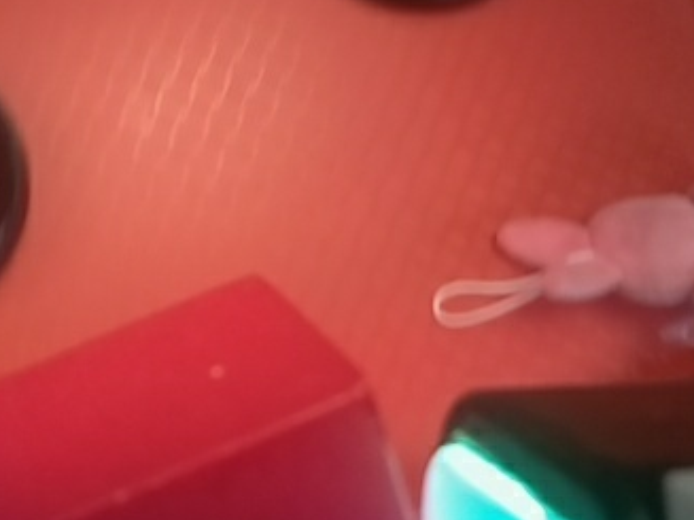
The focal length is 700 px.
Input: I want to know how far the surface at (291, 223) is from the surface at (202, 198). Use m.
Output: 0.029 m
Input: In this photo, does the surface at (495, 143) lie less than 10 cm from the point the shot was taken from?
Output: No
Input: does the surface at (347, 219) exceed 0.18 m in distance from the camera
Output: Yes
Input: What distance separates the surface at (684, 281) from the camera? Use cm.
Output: 21.4 cm
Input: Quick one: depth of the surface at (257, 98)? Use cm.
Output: 22.0 cm
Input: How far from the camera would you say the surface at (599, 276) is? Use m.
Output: 0.217 m
